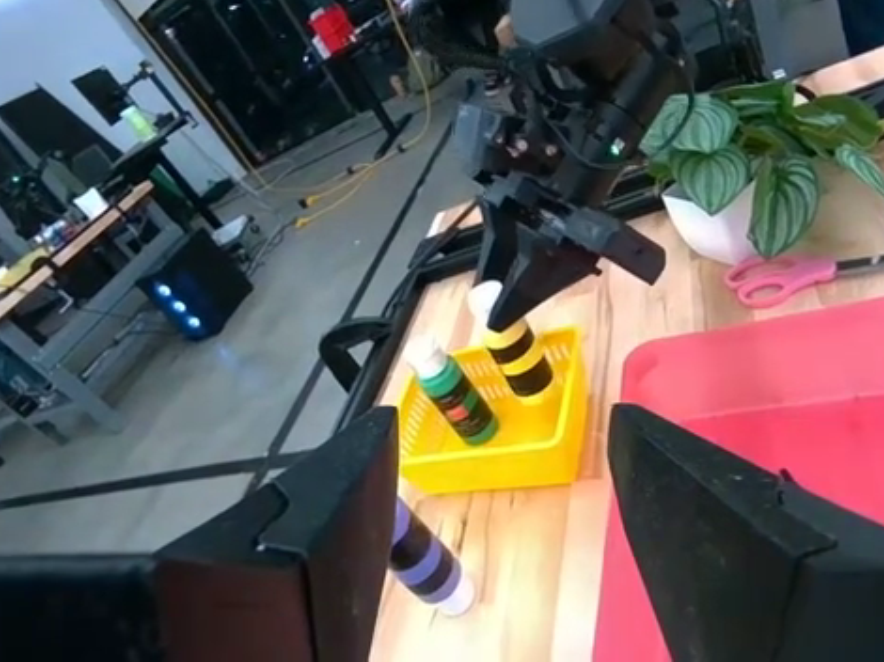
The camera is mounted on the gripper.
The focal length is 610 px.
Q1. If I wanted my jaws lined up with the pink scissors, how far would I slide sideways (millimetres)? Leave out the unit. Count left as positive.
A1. -225

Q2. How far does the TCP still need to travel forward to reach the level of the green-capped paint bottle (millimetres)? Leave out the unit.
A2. 320

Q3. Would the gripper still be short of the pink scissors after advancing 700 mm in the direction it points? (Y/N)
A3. N

